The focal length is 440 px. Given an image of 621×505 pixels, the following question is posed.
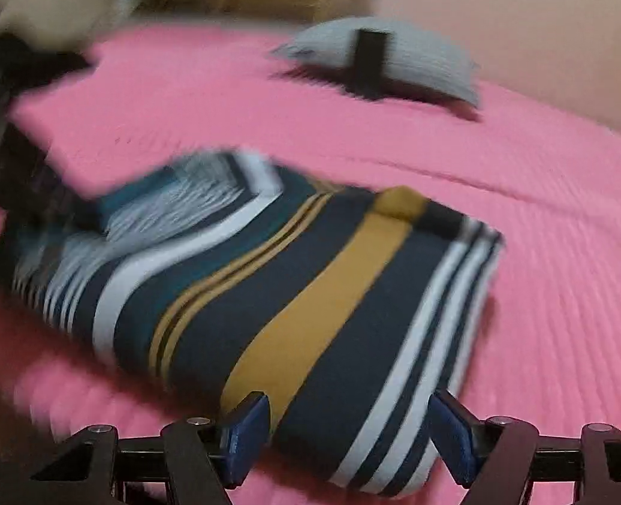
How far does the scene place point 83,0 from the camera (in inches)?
67.19

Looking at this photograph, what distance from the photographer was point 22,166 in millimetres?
219

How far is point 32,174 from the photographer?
22.8 centimetres

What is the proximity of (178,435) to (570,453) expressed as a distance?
0.273 ft

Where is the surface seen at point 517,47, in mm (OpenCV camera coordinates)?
(656, -683, 1235)

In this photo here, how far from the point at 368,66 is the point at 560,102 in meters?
0.84

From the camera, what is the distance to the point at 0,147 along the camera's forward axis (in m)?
0.20

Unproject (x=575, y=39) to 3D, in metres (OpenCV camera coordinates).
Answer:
(0.827, -0.710, 1.134)

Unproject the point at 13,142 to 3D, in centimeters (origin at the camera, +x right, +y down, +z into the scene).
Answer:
(-17.0, -6.6, 20.9)

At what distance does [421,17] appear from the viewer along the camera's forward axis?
4.329ft

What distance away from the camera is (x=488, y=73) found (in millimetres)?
1317

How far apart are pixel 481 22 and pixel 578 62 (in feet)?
1.12

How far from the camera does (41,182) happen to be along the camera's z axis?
236 millimetres

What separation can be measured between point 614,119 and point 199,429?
5.197 feet

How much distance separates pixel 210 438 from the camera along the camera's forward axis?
0.303ft

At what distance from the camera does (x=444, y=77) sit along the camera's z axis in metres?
0.81
